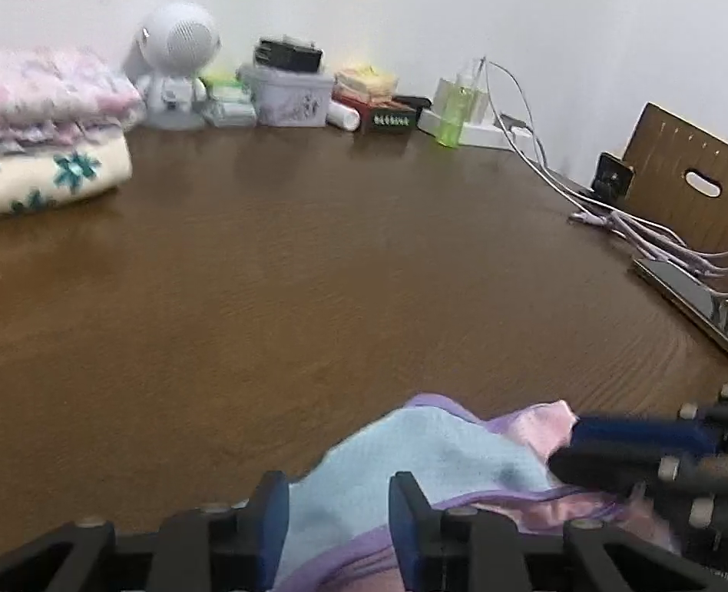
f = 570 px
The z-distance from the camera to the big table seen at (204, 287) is 30.5 cm.
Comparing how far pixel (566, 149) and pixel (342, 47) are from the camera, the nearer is pixel (342, 47).
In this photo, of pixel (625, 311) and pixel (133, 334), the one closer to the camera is pixel (133, 334).
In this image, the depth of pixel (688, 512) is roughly 15.3 cm.
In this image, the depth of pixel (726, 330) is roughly 46.0 cm.
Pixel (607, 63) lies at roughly 132.5 cm from the camera.
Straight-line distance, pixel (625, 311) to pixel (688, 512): 31.8 cm.
